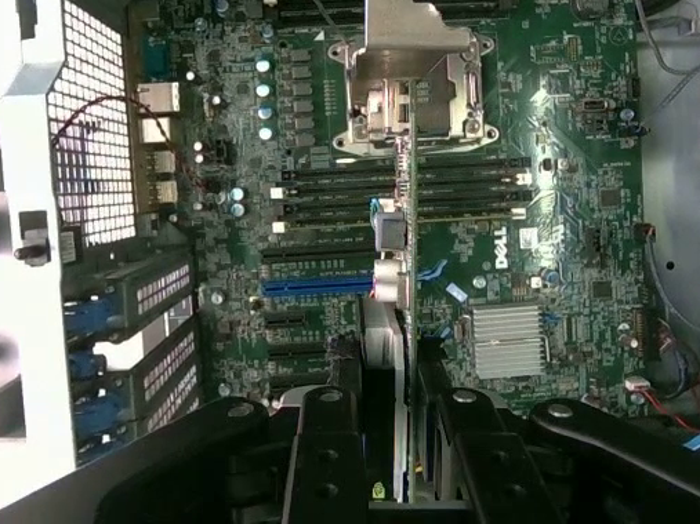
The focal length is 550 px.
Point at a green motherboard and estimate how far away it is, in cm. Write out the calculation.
Location: (530, 214)
Edge pixels: (159, 189), (640, 177)
Size in pixels = √((640 - 159)² + (189 - 177)²) = 481 px
Actual size ≈ 29.7 cm
Depth = focal length · actual size / size in pixels = 550 · 29.7 / 481 = 34.0 cm
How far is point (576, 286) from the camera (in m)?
0.343
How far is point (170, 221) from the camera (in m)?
0.330
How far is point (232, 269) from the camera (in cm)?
34.0
